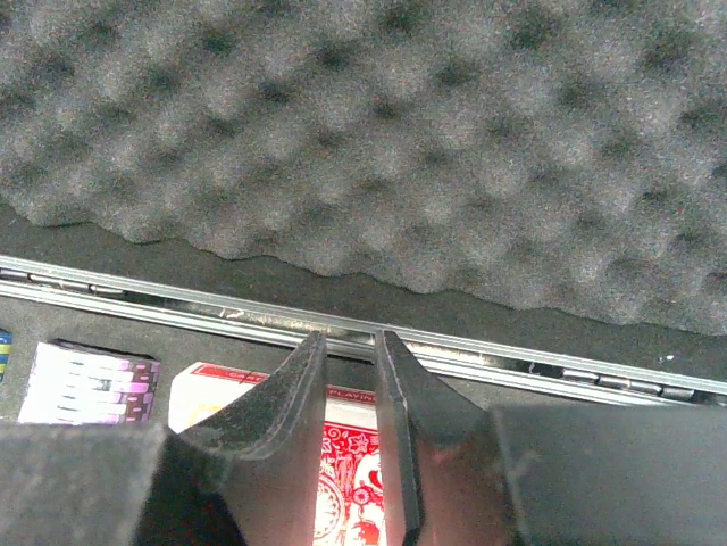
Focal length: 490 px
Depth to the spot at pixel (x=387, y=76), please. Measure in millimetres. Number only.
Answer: 132
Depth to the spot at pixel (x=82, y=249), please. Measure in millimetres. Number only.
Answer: 165
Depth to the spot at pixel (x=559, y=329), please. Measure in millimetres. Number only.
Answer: 165
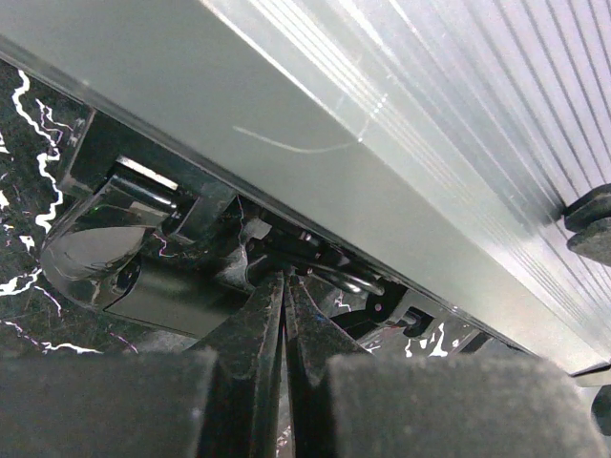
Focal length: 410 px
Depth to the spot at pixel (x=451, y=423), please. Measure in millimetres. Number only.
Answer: 31
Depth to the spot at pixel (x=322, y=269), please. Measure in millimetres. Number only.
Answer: 124
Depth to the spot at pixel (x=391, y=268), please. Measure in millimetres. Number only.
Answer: 82
